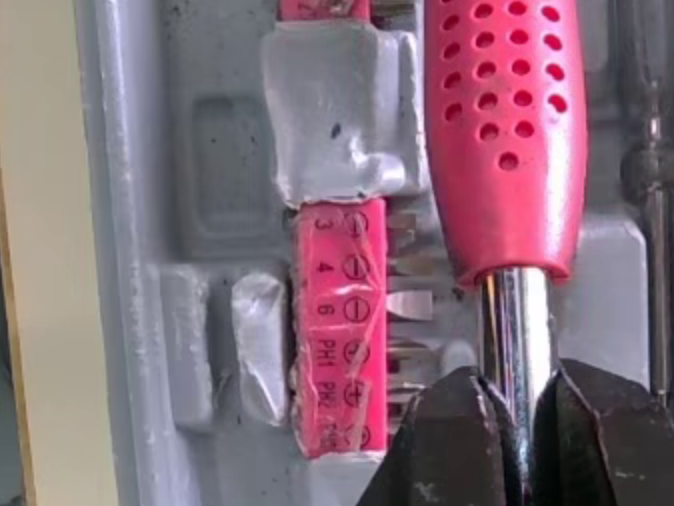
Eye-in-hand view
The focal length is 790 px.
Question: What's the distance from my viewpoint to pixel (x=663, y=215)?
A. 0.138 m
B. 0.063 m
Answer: A

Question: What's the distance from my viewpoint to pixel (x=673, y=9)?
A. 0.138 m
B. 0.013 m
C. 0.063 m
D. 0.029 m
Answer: A

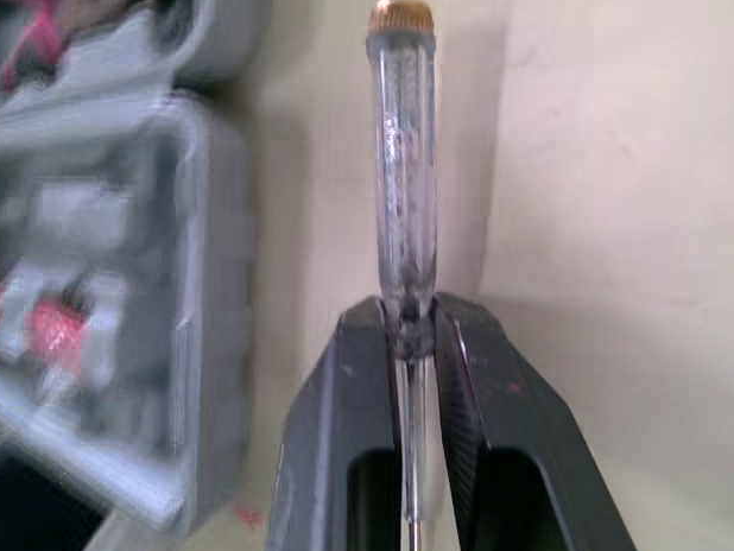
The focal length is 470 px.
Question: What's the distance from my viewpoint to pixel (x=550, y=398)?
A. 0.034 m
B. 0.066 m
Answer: B

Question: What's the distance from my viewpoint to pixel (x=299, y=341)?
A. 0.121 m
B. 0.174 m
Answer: A

